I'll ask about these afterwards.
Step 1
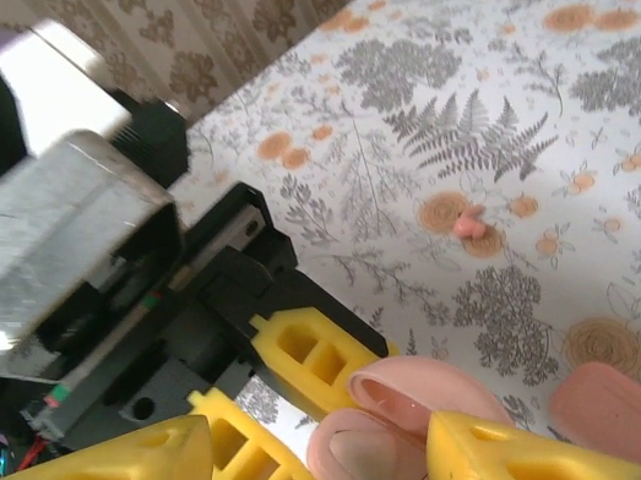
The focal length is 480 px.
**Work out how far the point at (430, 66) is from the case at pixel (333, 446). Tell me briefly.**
Best guess: 449mm.

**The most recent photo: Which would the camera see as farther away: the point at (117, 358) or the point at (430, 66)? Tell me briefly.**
The point at (430, 66) is more distant.

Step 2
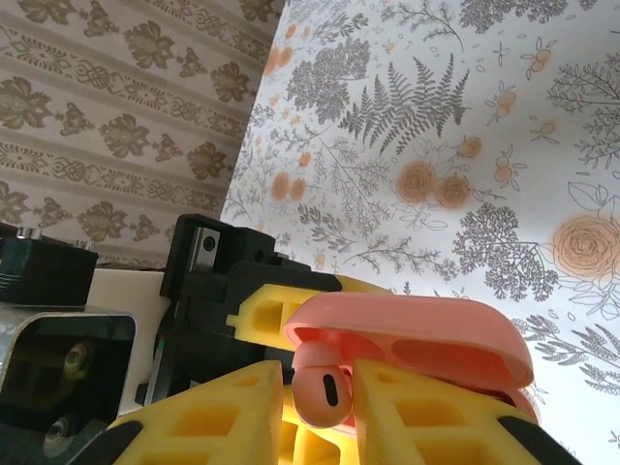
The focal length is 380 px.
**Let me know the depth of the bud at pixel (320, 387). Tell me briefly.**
Looks like 92mm.

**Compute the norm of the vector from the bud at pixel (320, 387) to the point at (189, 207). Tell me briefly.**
It comes to 632mm.

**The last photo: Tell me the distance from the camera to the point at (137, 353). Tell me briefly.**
That's 139mm.

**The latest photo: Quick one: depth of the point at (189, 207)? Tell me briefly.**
Approximately 678mm.

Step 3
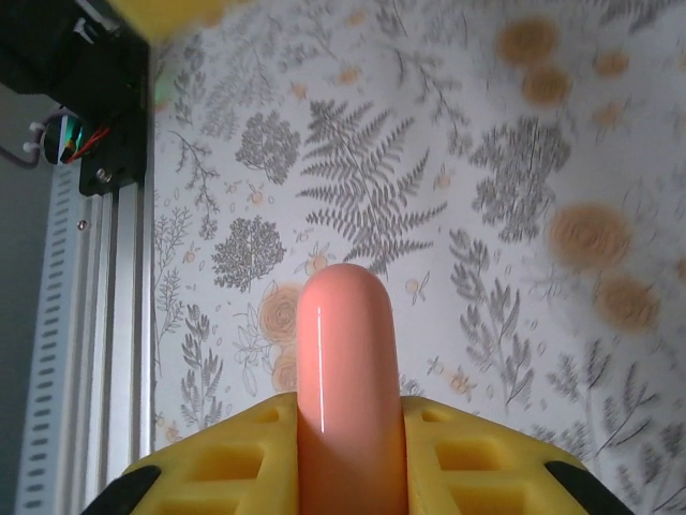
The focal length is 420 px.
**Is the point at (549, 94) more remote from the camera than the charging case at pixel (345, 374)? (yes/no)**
yes

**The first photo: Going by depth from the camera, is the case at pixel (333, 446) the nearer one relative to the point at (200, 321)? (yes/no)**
yes

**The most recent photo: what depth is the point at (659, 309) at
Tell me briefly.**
216mm or so.

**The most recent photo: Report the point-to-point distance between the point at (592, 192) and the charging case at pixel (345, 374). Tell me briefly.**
About 227mm, straight-line.

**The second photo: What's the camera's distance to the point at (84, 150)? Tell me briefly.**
Approximately 558mm.

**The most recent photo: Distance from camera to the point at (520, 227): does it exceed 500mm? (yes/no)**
no

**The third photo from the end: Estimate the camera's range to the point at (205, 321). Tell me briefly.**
The point at (205, 321) sits about 148mm away.

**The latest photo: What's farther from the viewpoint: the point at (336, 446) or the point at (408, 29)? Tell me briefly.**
The point at (408, 29).

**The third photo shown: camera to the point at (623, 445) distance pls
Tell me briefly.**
The depth is 204mm.

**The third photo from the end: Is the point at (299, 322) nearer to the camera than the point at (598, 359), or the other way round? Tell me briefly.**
The point at (299, 322) is nearer the lens.

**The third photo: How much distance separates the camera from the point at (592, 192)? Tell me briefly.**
It's 244mm away.

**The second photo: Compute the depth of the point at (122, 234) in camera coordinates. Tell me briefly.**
625mm, roughly.

